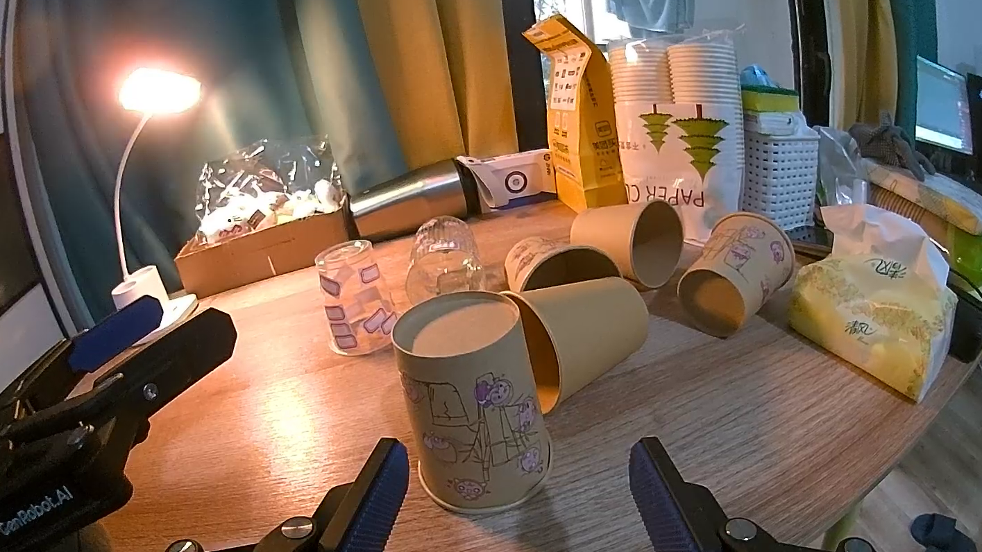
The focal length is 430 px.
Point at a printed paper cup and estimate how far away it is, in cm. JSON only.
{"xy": [475, 408], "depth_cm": 16.2}
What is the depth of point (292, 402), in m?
0.271
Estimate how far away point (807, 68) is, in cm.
76.0
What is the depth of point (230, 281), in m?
0.482
